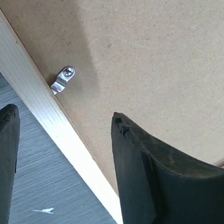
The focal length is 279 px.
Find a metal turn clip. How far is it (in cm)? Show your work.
Location: (64, 79)
Edges: (53, 92), (71, 67)
Apparent size = √((71 − 53)² + (92 − 67)²) = 31 px
True size ≈ 1.9 cm
Depth = focal length × true size ÷ apparent size = 279 × 1.9 ÷ 31 = 17.1 cm
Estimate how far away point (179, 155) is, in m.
0.09
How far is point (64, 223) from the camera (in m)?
0.28
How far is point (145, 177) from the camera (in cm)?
8.0
